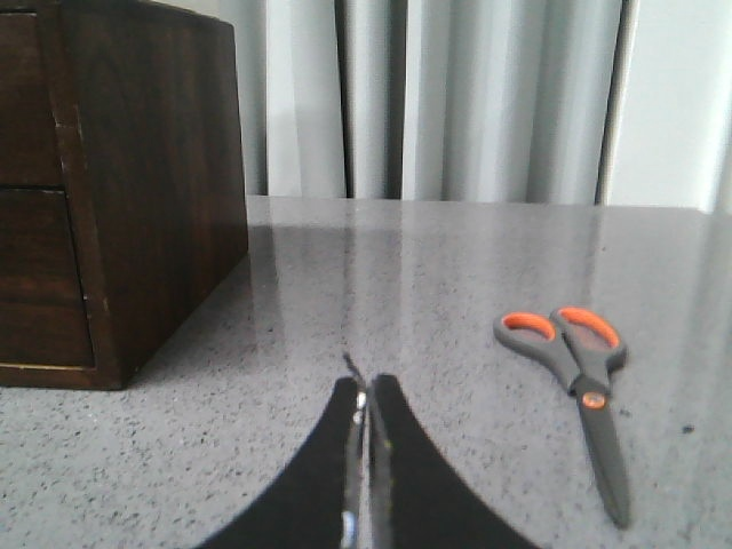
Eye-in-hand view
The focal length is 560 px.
In relation to the scissors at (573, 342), is the drawer at (44, 331) right or left in the image? Return JSON. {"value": "left"}
After a forward step of 0.13 meters, would the gripper's fingertips sit beyond the drawer at (44, 331)? Return JSON. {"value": false}
